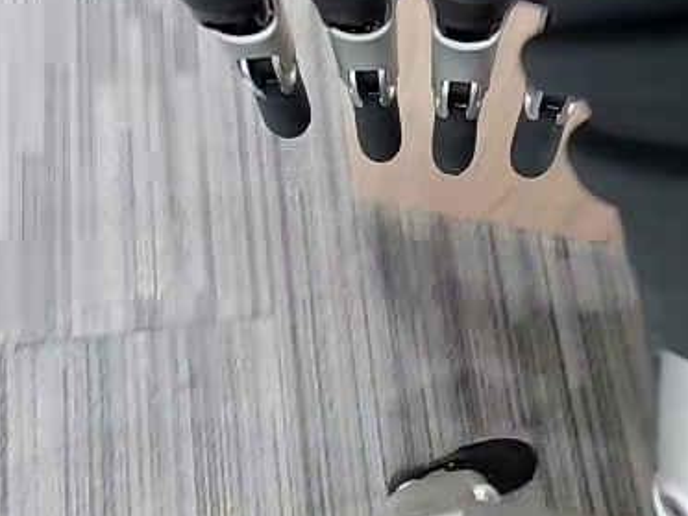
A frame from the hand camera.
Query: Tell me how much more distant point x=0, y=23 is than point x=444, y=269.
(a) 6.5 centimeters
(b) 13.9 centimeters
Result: (b) 13.9 centimeters
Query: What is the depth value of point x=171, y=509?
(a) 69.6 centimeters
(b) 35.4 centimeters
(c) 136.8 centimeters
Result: (a) 69.6 centimeters
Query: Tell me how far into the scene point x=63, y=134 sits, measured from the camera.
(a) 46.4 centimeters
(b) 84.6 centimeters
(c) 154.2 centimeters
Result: (b) 84.6 centimeters
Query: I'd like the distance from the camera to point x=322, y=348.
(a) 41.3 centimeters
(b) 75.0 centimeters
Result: (b) 75.0 centimeters
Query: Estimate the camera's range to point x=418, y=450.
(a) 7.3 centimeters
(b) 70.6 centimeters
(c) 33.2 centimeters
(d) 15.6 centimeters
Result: (b) 70.6 centimeters
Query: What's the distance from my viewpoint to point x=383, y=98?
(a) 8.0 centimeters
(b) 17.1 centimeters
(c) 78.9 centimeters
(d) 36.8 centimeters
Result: (b) 17.1 centimeters
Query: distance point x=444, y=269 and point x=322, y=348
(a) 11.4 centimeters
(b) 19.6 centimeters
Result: (b) 19.6 centimeters
